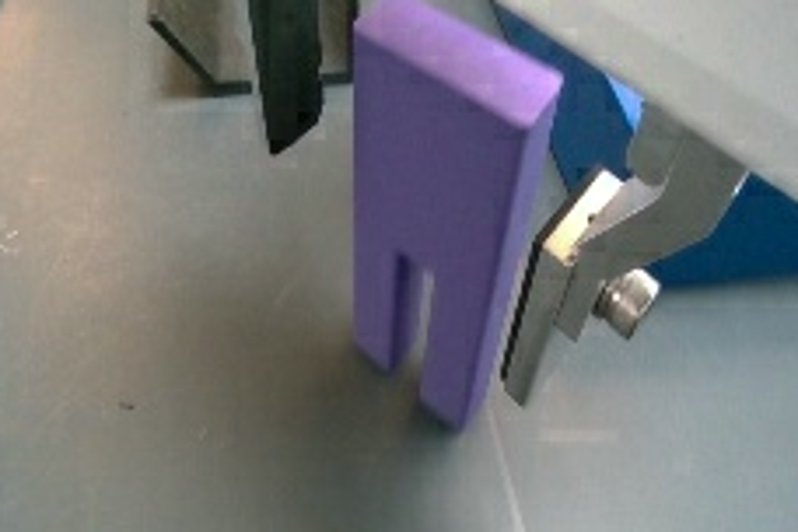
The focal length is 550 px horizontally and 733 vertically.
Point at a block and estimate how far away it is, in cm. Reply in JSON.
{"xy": [453, 124], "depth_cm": 13.6}
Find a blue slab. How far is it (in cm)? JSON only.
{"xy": [761, 236], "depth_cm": 22.4}
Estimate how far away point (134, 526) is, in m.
0.180
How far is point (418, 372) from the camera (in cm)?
21.3
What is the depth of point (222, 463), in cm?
19.2
